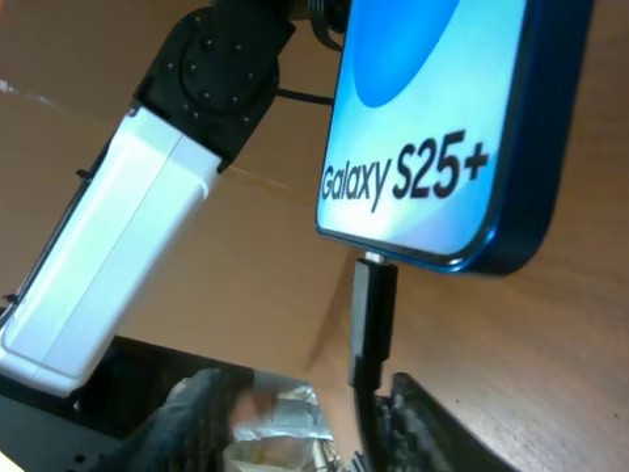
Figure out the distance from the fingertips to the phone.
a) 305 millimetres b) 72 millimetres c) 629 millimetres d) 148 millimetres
b)
